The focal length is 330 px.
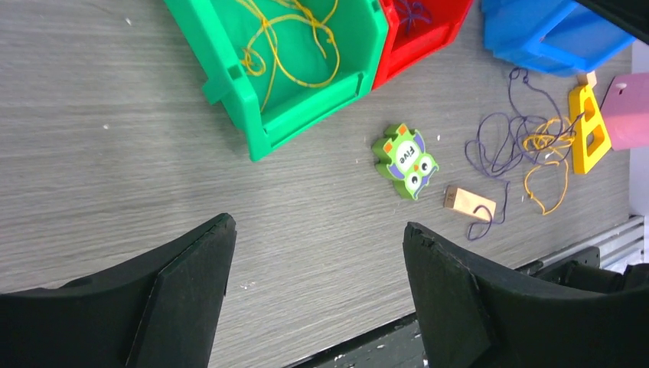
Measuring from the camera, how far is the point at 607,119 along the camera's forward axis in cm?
54.1

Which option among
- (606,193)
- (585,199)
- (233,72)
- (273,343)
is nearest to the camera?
(233,72)

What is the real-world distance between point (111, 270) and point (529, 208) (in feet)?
1.70

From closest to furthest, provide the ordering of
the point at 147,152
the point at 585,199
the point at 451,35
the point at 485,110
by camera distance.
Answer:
the point at 147,152 < the point at 451,35 < the point at 485,110 < the point at 585,199

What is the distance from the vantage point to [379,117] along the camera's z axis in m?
0.33

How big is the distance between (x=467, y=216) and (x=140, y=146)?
355 millimetres

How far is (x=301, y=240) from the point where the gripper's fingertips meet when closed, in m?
0.15

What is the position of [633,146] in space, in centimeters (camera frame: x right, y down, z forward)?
(52.9, -6.7, 56.0)

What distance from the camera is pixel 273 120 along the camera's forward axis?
9.11 inches

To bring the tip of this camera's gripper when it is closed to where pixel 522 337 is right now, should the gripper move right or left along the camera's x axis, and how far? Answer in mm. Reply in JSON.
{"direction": "right", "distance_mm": 40}

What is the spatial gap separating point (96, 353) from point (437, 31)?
1.097ft

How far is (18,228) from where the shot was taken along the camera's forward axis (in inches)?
7.89

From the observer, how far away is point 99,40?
21.5 centimetres

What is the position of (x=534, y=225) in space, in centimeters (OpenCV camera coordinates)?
(30.6, 5.9, 47.9)

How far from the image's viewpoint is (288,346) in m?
0.29

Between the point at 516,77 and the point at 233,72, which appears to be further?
the point at 516,77

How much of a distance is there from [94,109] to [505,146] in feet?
1.47

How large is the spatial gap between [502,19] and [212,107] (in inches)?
13.34

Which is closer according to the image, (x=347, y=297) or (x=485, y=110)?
(x=347, y=297)

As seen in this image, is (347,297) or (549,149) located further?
(549,149)

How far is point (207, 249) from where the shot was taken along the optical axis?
11.4 centimetres

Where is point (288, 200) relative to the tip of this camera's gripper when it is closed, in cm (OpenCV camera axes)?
(-2.8, -0.5, 13.7)

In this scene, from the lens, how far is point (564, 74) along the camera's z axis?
0.43 m

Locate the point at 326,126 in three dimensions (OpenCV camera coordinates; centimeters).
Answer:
(0.2, -5.3, 30.1)

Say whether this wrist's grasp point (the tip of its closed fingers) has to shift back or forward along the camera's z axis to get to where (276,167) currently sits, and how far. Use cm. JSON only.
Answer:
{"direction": "forward", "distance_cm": 13.1}

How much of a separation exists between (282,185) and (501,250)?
329mm

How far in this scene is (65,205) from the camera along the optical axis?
21.1 cm
